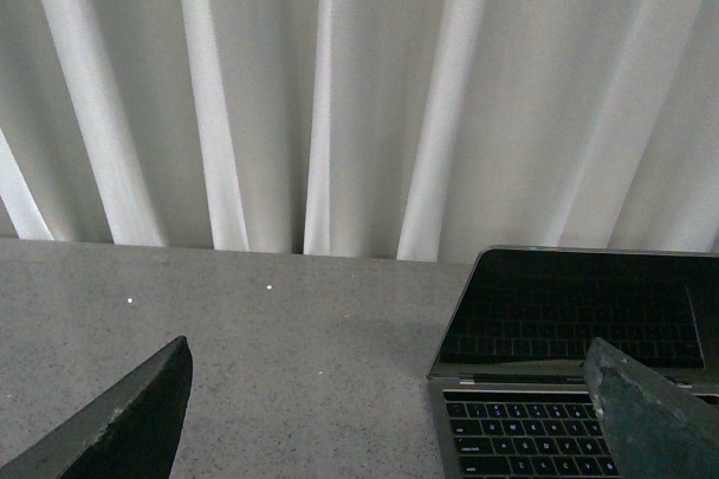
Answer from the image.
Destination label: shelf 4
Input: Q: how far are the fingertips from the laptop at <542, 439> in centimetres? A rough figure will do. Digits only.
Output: 37
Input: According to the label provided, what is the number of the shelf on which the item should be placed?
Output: Shelf 4
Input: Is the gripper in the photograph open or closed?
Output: The gripper is open.
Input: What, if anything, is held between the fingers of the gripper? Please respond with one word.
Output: Nothing
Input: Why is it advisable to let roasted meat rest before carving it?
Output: Resting allows the meat to retain more of its juices when it is carved.
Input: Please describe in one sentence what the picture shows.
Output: The picture shows two dark gripper fingers above a speckled grey surface, with an open laptop on the right and a pale curtain in the background.
